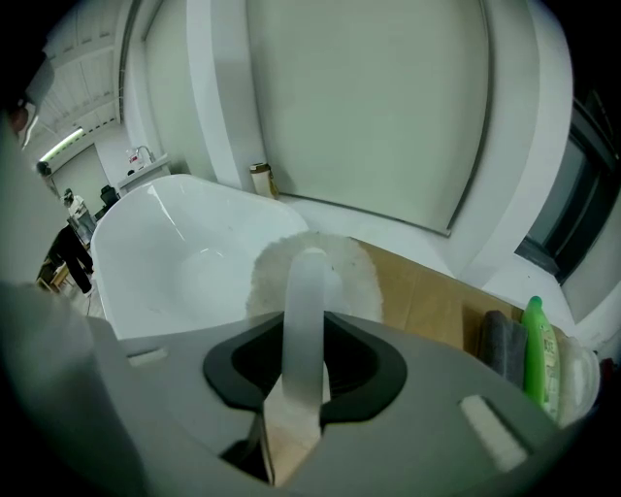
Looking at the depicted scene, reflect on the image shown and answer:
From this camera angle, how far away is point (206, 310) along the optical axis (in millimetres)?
589

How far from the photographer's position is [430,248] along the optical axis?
0.41m

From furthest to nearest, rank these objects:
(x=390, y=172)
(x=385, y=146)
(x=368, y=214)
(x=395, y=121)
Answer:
1. (x=368, y=214)
2. (x=390, y=172)
3. (x=385, y=146)
4. (x=395, y=121)

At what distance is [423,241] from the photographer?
430mm

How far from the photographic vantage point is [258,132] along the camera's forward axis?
20.91 inches

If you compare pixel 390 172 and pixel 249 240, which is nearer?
pixel 390 172

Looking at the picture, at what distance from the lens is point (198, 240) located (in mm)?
776

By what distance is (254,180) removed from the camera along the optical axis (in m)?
0.57

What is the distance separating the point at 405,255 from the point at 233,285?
2.348 ft

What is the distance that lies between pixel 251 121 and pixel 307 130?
0.25 metres

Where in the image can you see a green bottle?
(540, 350)

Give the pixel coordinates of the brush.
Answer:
(342, 265)

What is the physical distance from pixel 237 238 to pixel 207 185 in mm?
315

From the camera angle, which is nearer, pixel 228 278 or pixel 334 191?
pixel 334 191

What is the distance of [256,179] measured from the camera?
1.854 feet

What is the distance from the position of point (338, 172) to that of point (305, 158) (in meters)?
0.15

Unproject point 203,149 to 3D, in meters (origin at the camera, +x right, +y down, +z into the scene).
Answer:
(-0.737, -0.660, 0.775)

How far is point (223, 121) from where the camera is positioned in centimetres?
39.9

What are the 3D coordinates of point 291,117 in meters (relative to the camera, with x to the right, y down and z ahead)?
(-0.068, -0.473, 0.447)
